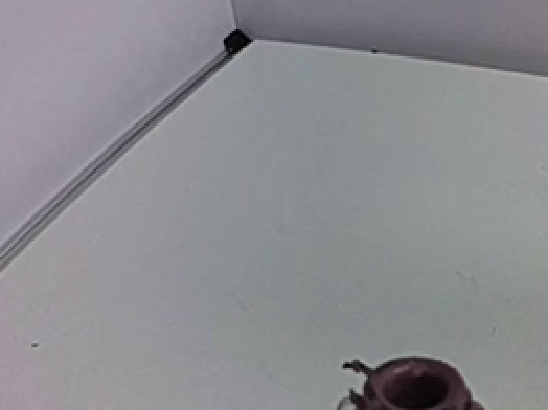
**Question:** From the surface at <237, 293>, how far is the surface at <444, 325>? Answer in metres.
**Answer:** 0.155 metres.

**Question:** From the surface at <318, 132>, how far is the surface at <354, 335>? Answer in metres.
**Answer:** 0.252 metres.

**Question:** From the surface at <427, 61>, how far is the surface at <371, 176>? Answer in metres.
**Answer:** 0.202 metres.

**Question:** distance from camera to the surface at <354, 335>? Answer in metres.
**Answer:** 0.470 metres.

